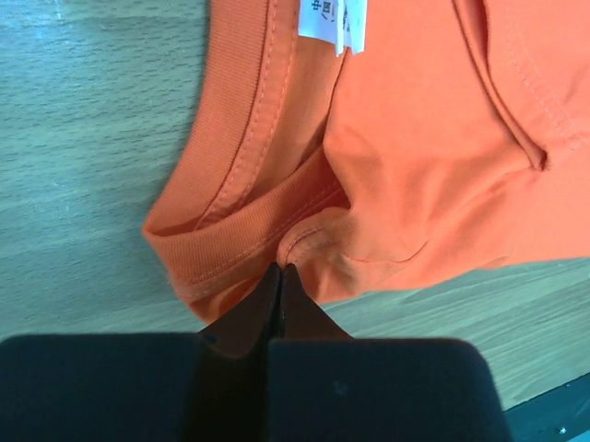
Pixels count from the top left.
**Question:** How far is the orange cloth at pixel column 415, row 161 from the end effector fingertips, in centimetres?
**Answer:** 7.6

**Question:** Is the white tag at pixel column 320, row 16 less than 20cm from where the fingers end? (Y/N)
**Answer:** Y

